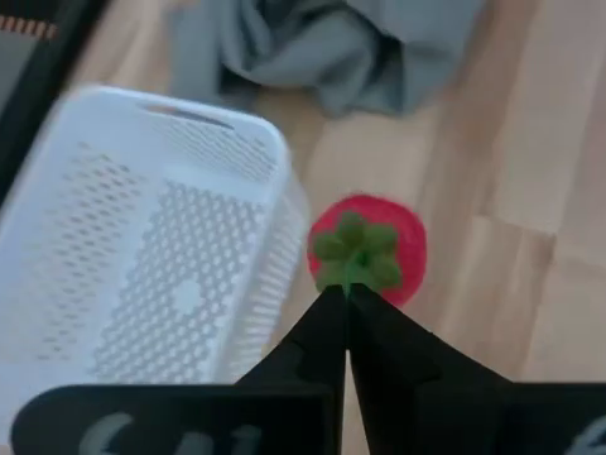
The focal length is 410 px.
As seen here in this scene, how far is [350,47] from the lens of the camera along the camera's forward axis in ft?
0.844

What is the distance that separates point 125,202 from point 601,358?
0.997ft

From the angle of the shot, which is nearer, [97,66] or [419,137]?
[419,137]

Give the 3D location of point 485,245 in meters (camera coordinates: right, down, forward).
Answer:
(0.106, 0.011, 0.235)

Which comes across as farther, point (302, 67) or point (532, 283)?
point (302, 67)

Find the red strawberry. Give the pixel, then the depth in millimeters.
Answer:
[368, 248], 119 millimeters

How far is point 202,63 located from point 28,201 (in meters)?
0.134

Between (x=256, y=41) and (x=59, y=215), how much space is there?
6.46 inches

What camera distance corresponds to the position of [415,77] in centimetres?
25.3

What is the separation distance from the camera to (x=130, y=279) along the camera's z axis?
29.2cm

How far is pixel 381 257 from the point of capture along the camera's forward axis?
0.118m

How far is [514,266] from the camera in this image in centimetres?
22.8

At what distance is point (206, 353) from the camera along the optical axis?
0.858 feet

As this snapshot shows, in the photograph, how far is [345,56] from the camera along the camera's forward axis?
10.17 inches

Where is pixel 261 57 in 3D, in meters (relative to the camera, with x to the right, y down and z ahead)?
(-0.026, -0.108, 0.262)

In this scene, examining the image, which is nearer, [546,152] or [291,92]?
[546,152]

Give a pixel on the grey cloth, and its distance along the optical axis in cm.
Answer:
(327, 46), 25.8 cm

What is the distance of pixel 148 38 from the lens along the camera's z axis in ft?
1.170

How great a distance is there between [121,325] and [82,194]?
9.4cm

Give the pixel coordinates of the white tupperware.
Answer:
(138,240)
